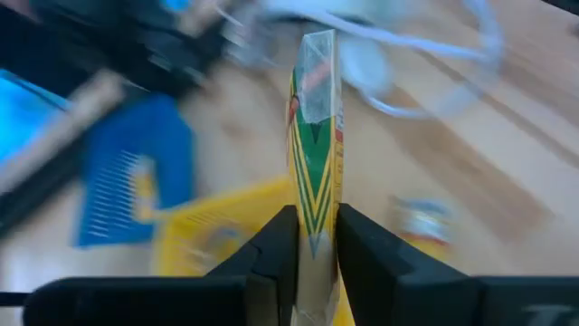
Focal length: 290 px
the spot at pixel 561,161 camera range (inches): 8.2
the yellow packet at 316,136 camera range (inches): 3.8
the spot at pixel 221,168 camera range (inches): 13.0
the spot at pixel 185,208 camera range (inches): 10.1
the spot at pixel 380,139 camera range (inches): 10.6
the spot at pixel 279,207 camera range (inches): 10.2
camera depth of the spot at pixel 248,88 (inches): 14.3
